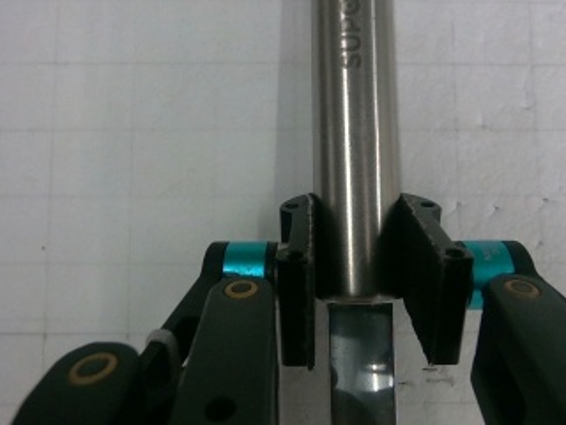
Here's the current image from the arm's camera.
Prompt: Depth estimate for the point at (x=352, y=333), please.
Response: about 8.0 cm

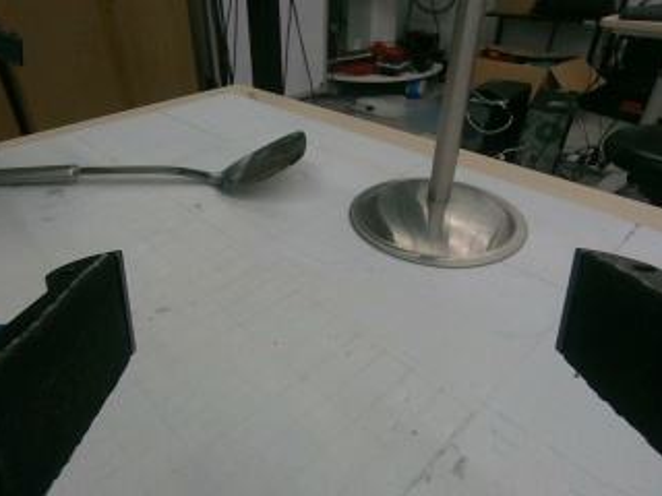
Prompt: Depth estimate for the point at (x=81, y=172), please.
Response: about 45.4 cm

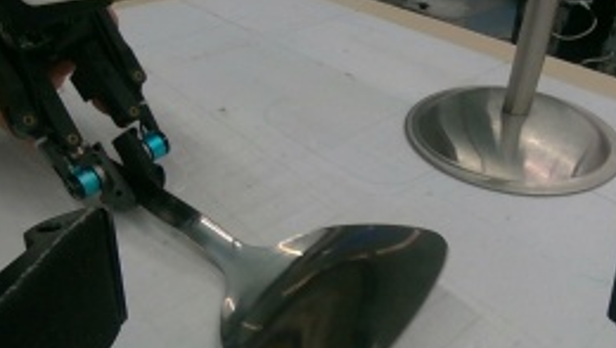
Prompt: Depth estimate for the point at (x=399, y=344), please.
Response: about 22.1 cm

